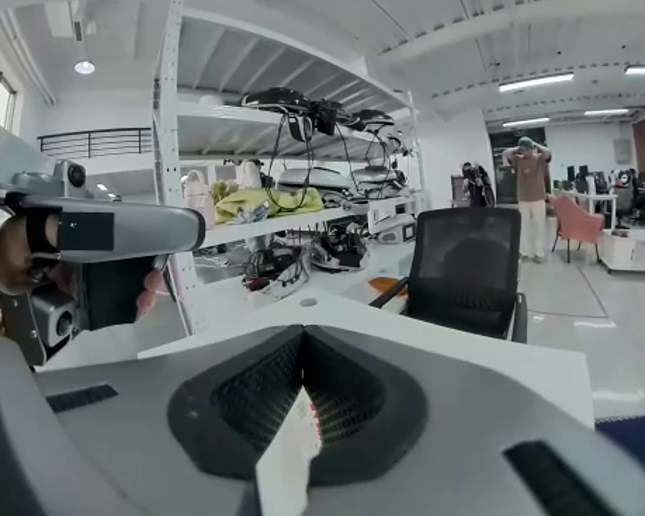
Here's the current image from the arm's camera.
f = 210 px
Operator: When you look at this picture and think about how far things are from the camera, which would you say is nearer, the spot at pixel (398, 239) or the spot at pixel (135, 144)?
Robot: spot at pixel (398, 239)
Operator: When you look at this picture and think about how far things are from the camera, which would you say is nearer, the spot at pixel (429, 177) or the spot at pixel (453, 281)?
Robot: spot at pixel (453, 281)
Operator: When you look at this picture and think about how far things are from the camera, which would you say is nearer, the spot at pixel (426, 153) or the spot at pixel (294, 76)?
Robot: spot at pixel (294, 76)
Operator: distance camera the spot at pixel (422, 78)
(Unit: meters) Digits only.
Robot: 2.58
